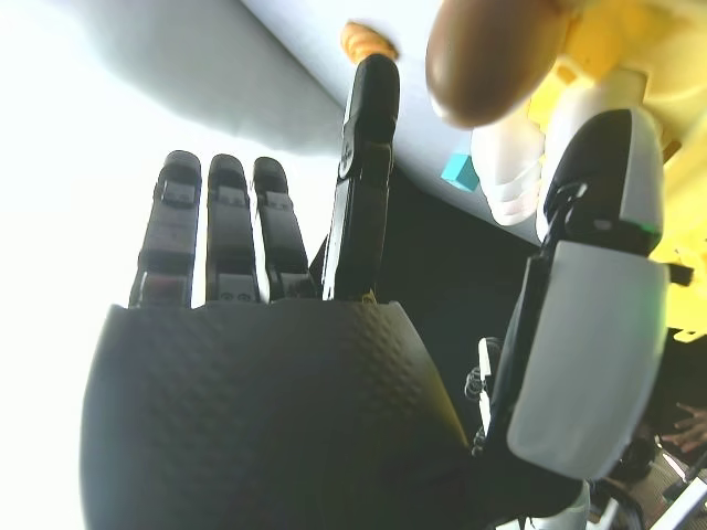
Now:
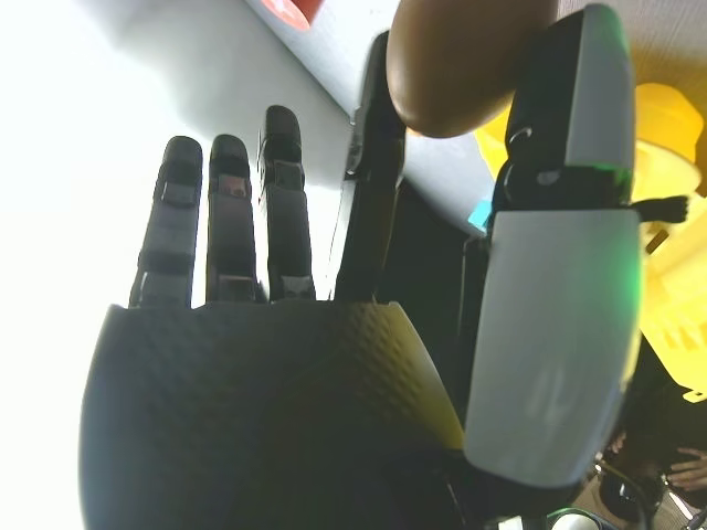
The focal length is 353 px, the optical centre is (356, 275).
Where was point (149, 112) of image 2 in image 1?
[69, 62]
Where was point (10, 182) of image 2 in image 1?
out of view
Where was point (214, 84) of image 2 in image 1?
[143, 29]
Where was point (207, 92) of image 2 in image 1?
[135, 39]
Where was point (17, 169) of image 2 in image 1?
out of view
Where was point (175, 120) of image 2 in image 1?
[101, 73]
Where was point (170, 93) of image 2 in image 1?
[91, 39]
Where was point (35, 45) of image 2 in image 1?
out of view
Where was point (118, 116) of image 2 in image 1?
[32, 68]
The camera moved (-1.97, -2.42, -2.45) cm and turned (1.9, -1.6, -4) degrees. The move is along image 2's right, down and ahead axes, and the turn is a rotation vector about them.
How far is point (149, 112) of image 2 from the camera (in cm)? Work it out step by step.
Match in image 1: (69, 62)
Lens distortion: too large to triangulate
Depth by eye ≈ 25.4 cm
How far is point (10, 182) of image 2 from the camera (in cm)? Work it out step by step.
Match in image 1: out of view, so can't triangulate
Depth by eye ≈ 22.5 cm
